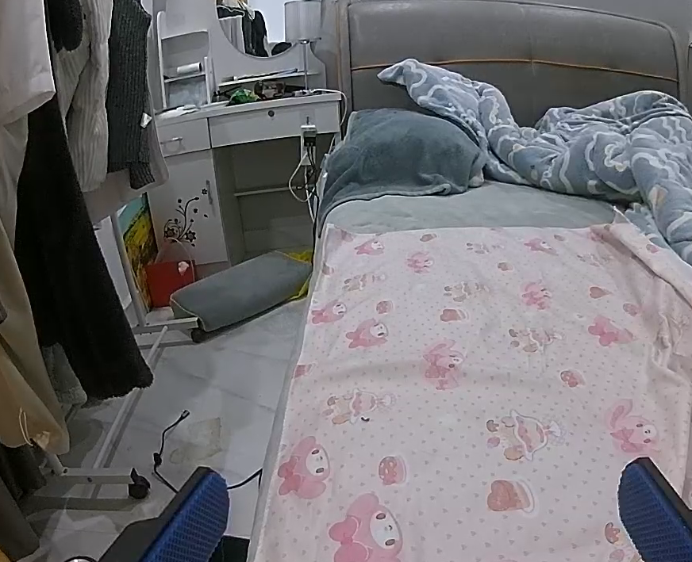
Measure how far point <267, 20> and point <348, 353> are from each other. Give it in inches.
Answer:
Around 69.8 in.
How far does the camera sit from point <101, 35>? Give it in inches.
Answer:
35.2 in, roughly.
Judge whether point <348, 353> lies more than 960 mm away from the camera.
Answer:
No.
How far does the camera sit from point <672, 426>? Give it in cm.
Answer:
Roughly 30.4 cm.
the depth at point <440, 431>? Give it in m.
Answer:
Close to 0.372 m.
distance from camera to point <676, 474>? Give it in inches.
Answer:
Approximately 10.1 in.
